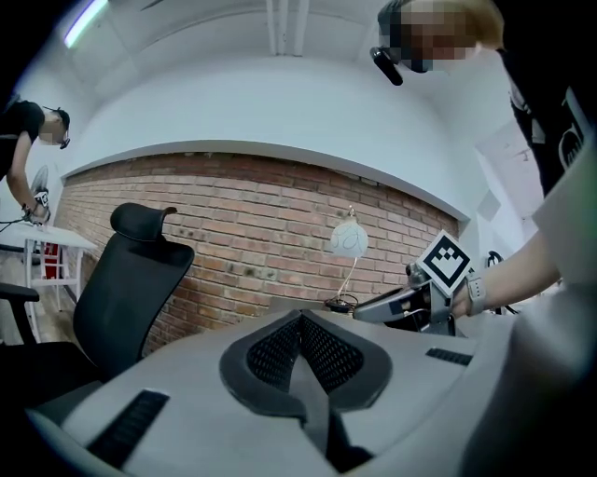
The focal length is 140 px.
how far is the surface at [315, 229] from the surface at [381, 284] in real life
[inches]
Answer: ~18.7in
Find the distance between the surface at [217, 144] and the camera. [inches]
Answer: ~23.2in
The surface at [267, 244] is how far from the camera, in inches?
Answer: ~25.7in
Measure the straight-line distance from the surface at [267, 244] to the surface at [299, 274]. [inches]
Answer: ~8.2in
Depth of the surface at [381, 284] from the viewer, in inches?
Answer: ~27.0in
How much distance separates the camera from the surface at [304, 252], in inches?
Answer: ~26.2in
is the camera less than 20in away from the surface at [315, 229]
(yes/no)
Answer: no
